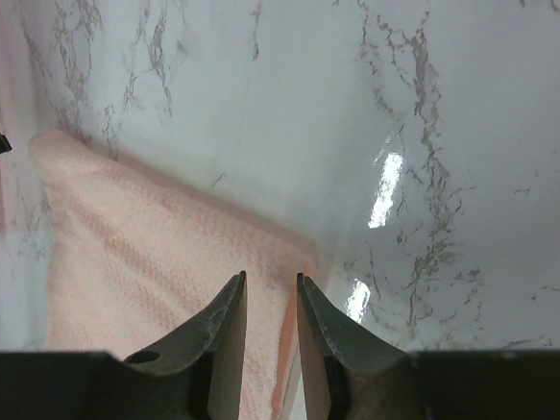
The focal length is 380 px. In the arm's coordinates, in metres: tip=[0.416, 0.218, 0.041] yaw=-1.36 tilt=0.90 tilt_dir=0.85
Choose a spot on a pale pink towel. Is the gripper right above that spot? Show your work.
Pale pink towel: pixel (144, 254)
Spot straight below the gripper: (305, 269)
Offset right in the image ≈ -0.119 m
Offset up in the image ≈ -0.010 m (measured in the arm's xy plane; from this camera angle, the point appears above the landing spot)
Image right, in the arm's axes = (cos(yaw), sin(yaw)) = (cos(-1.36), sin(-1.36)) = (0.209, -0.978)
Image up, in the arm's axes = (-sin(yaw), cos(yaw)) = (0.978, 0.209)
Move = offset right × image right + offset up × image up = -0.119 × (0.209, -0.978) + (-0.010) × (0.978, 0.209) = (-0.035, 0.114) m
Goal = tip + move = (0.416, 0.218) + (-0.035, 0.114) = (0.381, 0.332) m
Length of the move = √((-0.035)² + 0.114²) = 0.119 m
Lined up (within 0.02 m)? 0.119 ≥ 0.02, so no
